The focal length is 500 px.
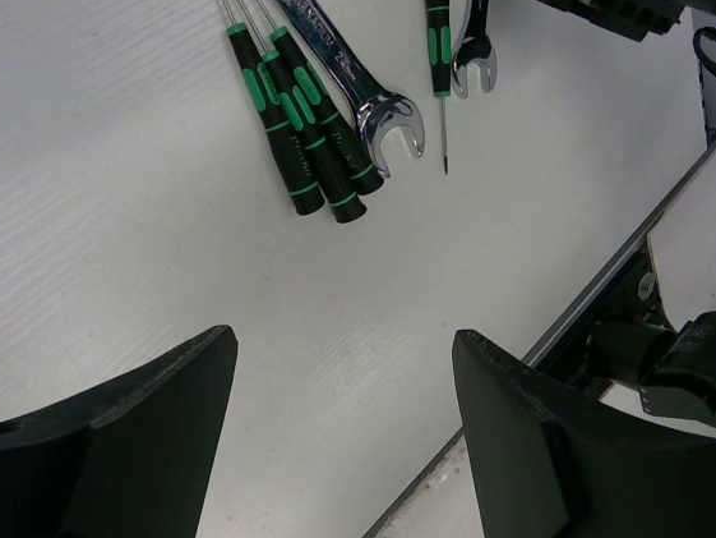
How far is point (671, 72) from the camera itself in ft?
1.48

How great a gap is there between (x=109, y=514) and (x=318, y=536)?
1.005 ft

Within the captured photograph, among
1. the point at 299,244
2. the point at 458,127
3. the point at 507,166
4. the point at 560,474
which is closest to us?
the point at 560,474

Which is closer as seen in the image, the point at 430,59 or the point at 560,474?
the point at 560,474

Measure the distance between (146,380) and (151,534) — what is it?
2.9 centimetres

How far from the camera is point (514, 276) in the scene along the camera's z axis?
0.40 m

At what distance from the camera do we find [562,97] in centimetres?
37.9

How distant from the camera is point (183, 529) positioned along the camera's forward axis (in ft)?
0.35

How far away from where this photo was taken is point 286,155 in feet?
0.85

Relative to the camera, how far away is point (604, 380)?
1.605ft

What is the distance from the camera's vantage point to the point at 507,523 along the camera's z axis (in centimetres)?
9.6

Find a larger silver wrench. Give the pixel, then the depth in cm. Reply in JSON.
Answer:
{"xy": [342, 76], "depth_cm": 27.2}

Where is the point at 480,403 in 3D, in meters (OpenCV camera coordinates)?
(0.029, 0.032, 0.117)

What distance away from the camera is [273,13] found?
0.25 meters

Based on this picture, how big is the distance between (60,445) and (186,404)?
0.05 meters

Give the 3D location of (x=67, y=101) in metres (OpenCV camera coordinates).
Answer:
(-0.123, -0.071, 0.212)

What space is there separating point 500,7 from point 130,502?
34.8 centimetres

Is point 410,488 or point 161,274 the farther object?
point 410,488
